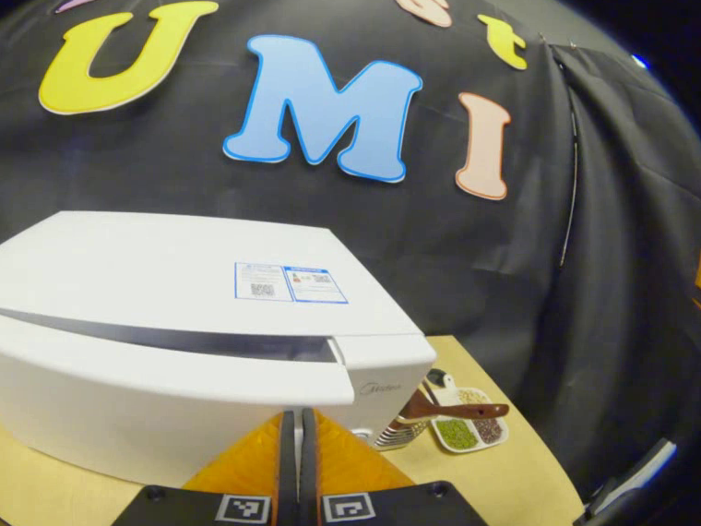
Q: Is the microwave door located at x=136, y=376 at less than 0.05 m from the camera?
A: no
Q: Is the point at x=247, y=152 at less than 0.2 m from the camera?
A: no
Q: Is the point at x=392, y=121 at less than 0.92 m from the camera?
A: yes
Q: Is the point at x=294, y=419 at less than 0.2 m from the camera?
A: yes
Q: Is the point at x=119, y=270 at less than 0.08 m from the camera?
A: no
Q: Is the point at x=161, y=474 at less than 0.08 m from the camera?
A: no
